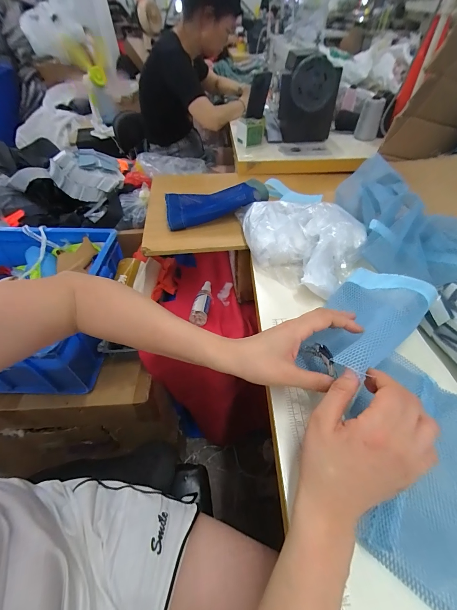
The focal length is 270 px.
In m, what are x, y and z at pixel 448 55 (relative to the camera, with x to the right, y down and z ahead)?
(0.391, -0.441, 0.464)

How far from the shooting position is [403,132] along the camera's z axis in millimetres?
560

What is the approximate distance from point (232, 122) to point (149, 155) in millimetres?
328

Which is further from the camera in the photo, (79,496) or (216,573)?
(79,496)

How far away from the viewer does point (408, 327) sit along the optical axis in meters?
0.350

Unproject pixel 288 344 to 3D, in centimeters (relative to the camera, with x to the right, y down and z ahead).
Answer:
(6.5, 4.2, 29.1)

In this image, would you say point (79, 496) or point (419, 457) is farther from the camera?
point (79, 496)

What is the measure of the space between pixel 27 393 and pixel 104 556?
367mm

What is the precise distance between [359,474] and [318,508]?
4.3 centimetres

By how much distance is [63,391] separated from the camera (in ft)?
1.831

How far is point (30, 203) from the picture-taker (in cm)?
83.8

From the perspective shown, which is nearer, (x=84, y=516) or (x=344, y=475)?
(x=344, y=475)

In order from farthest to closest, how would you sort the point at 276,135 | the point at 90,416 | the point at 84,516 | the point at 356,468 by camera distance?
the point at 276,135
the point at 90,416
the point at 84,516
the point at 356,468

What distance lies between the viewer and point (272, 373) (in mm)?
290

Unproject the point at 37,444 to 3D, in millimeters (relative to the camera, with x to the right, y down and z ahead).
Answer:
(-443, 324, 657)

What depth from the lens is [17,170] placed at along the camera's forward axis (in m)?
0.828

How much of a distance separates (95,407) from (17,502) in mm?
234

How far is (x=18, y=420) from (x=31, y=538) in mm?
392

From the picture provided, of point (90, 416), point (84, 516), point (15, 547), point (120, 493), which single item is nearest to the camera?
point (15, 547)

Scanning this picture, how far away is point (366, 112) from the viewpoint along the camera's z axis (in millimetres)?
823

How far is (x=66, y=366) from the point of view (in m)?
0.505

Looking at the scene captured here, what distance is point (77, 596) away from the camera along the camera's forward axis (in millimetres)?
307

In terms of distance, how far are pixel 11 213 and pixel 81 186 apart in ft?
0.732
